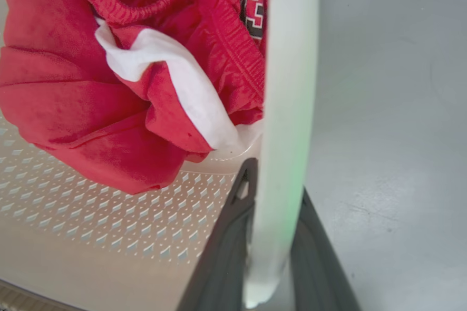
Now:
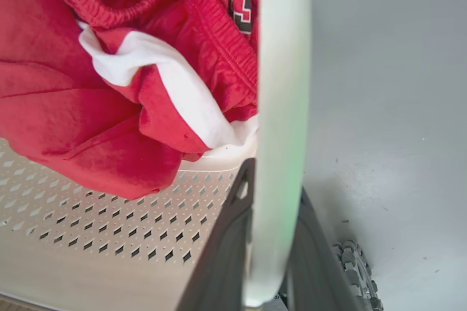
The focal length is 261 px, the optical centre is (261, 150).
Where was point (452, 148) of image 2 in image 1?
out of view
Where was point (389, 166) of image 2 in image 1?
[434, 286]
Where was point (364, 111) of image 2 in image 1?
[399, 212]
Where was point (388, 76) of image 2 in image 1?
[441, 165]
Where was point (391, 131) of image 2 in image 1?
[441, 242]
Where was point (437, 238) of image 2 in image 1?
out of view
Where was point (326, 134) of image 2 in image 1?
[340, 238]
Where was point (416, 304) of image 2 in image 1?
out of view
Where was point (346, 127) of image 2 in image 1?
[370, 231]
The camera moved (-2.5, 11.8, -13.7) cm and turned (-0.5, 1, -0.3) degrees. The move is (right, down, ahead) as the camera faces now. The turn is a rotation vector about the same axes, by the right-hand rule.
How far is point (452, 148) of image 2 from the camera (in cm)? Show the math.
Same point in image 1: out of view, so can't triangulate
Depth by eye ≈ 38.1 cm
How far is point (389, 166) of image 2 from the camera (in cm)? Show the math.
Same point in image 1: (434, 286)
Lens distortion: too large to triangulate
Depth by eye ≈ 41.0 cm
